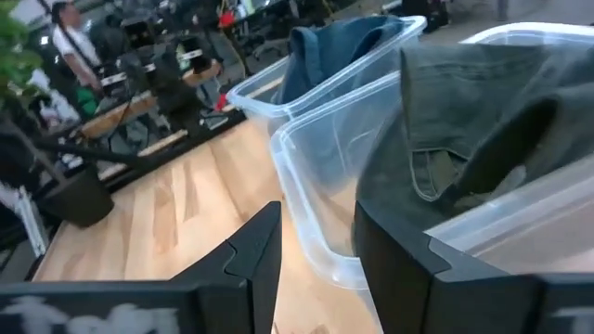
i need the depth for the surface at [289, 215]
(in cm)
It's roughly 40.8 cm from the lens.
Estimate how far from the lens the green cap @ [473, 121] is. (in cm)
Around 25.6 cm.
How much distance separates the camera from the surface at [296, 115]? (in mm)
323 mm, roughly.
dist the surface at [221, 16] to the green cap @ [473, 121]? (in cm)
The distance is about 461.2 cm.
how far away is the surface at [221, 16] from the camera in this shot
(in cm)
Around 421.0 cm.
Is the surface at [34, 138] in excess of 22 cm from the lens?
Yep.
